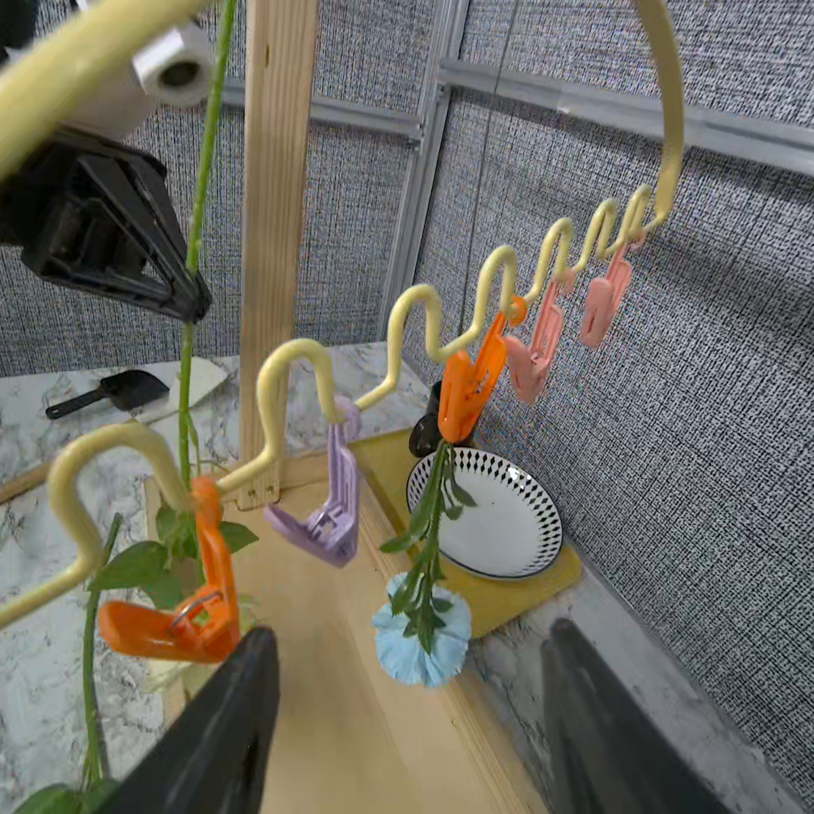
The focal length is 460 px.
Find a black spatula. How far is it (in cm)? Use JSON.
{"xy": [132, 388], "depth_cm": 66.5}
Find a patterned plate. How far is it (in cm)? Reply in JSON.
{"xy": [502, 540], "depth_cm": 59.7}
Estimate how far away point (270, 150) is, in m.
0.36
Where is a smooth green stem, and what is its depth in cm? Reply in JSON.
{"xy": [95, 753], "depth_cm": 35.0}
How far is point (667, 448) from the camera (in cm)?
51.0
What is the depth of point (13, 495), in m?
0.51
